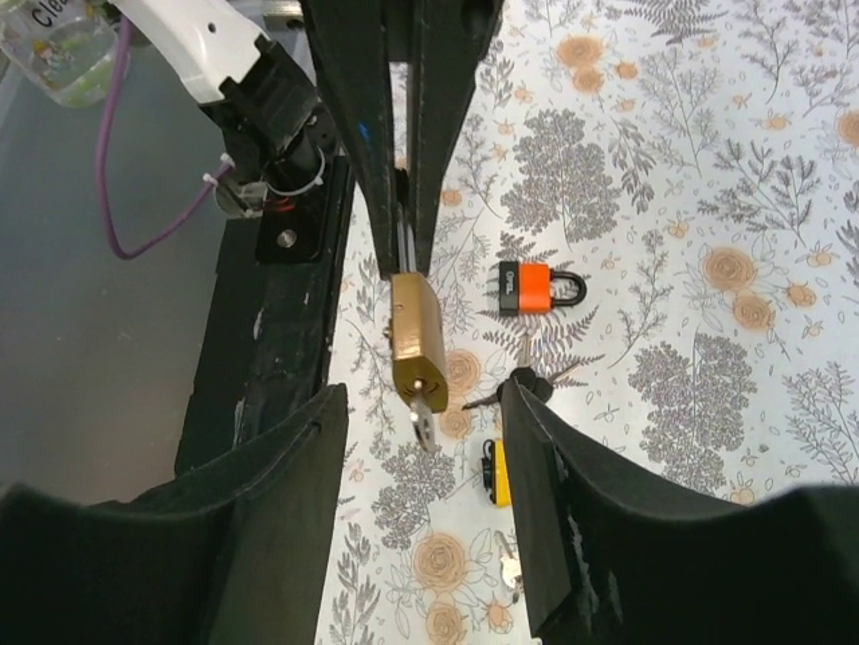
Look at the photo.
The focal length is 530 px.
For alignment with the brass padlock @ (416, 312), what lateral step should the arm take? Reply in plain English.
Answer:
0.2 centimetres left or so.
